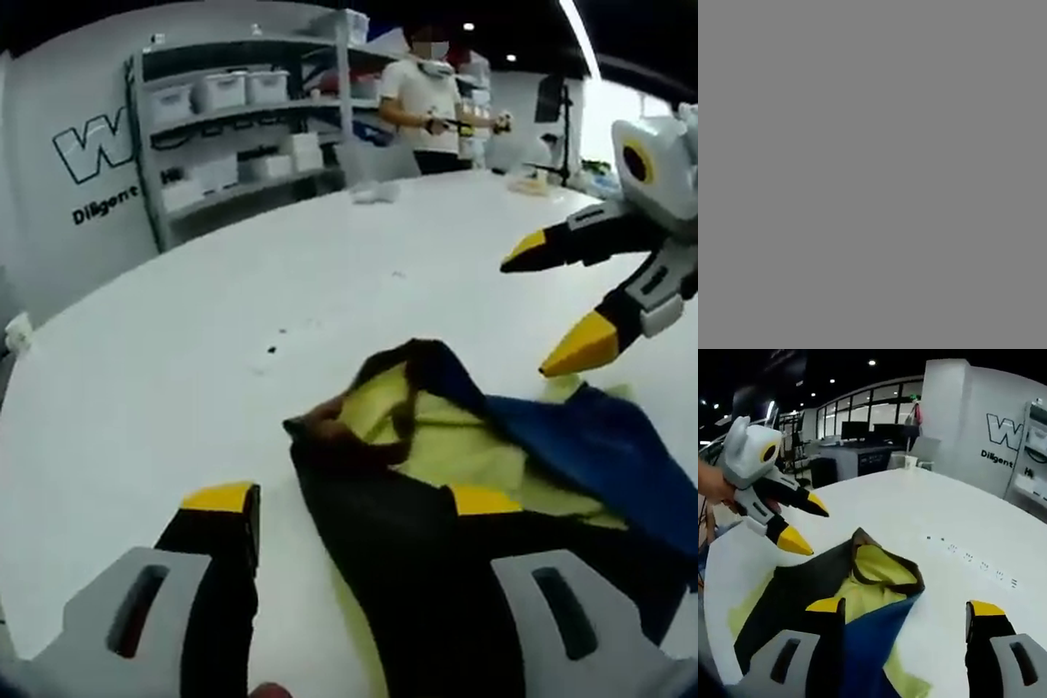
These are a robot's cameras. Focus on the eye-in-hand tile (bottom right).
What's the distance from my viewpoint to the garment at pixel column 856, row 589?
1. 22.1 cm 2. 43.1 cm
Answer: 1
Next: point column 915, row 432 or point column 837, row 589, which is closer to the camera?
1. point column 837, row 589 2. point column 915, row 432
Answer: 1
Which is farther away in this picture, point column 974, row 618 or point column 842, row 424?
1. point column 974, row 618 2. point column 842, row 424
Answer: 2
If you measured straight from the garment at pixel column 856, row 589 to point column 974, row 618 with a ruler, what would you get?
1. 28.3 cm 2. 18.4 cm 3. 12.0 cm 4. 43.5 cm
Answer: 2
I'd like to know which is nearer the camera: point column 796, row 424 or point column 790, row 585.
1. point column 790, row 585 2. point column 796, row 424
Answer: 1
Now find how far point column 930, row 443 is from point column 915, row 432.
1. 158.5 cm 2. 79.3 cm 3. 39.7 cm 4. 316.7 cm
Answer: 3
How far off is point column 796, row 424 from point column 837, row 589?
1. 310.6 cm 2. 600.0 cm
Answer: 1
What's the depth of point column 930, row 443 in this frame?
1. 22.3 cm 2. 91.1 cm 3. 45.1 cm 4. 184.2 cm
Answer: 4
